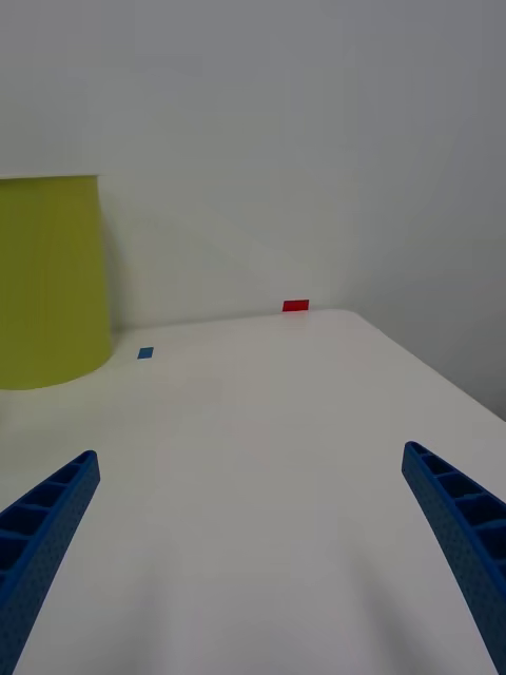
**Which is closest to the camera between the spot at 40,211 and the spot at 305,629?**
spot at 305,629

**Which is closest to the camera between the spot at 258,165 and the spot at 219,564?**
spot at 219,564

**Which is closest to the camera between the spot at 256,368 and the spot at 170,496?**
spot at 170,496

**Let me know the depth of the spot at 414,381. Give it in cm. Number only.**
45.1

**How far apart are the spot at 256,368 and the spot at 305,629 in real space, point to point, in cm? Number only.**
31.2

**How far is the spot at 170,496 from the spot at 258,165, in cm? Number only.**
47.7

